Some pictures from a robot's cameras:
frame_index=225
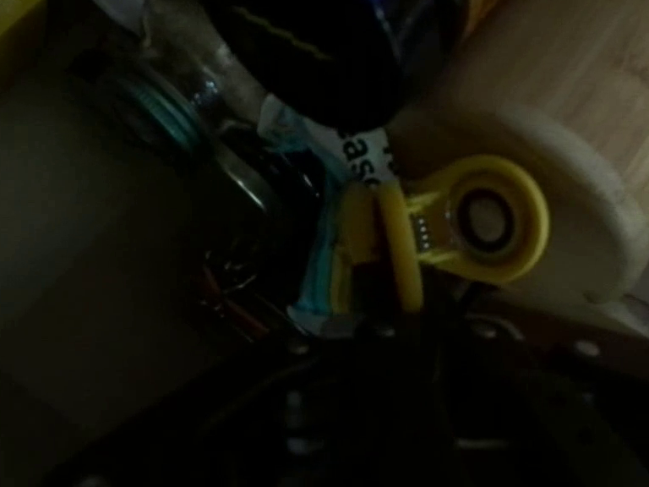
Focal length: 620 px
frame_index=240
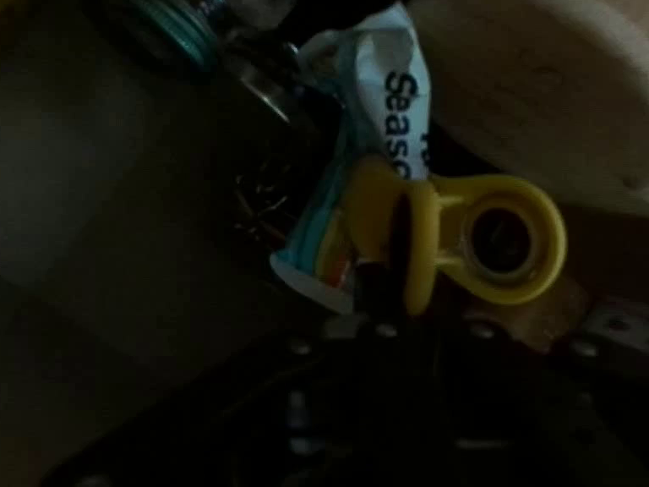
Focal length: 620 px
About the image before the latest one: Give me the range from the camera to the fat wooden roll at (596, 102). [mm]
157 mm

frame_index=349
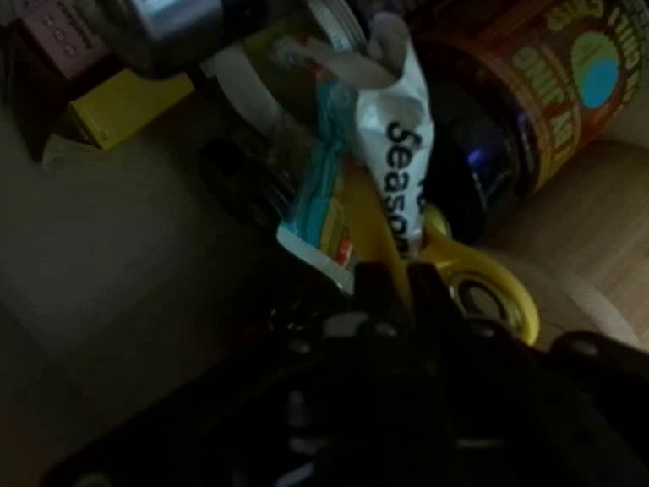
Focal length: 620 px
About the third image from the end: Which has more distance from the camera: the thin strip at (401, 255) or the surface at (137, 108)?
The surface at (137, 108)

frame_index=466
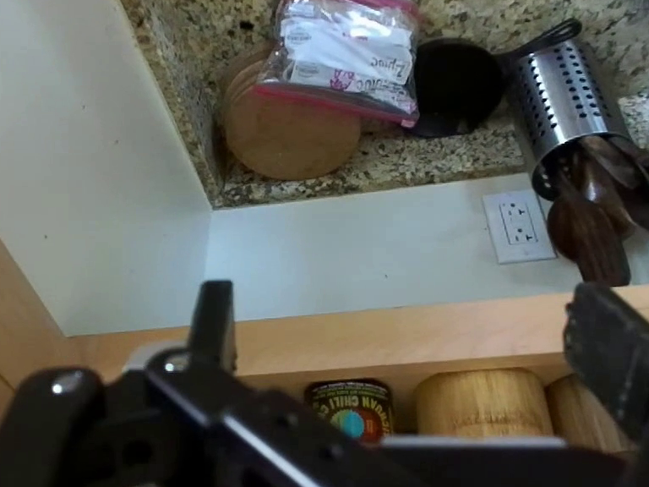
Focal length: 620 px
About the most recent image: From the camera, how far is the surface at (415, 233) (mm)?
852 mm

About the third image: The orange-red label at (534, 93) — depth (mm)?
183 mm

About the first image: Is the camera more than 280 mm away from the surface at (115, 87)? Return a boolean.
False

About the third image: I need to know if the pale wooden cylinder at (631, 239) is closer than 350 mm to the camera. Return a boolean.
True

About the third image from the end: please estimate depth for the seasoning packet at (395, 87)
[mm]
167 mm

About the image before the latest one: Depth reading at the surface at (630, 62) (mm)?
199 mm

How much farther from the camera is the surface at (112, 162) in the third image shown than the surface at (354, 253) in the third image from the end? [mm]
222 mm

